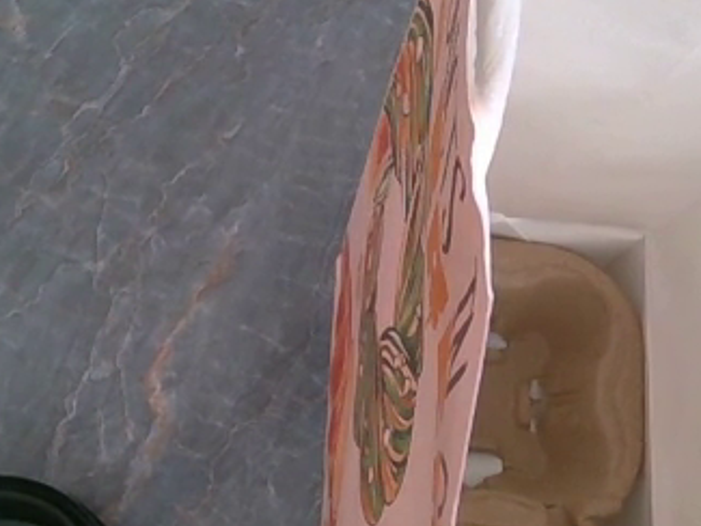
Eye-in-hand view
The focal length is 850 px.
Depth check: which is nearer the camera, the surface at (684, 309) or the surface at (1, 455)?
surface at (684, 309)
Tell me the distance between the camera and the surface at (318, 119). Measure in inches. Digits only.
15.9
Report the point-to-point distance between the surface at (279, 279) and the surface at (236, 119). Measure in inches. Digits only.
3.2
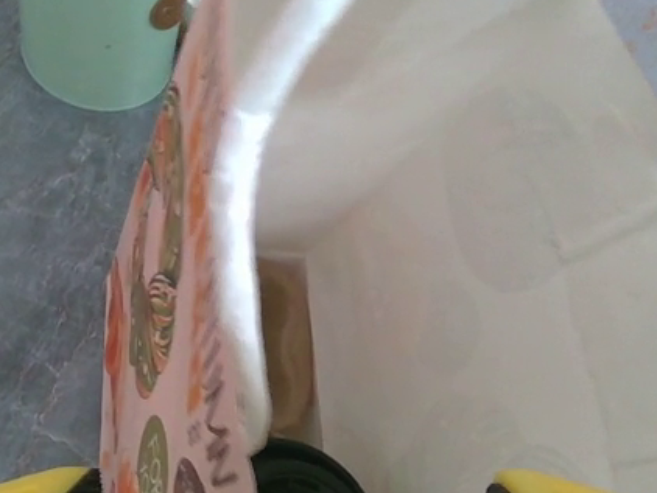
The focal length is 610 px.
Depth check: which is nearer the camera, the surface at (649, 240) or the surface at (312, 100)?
surface at (649, 240)
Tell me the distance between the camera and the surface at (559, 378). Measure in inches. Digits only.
8.6
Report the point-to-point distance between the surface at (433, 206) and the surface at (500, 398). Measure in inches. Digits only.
3.5
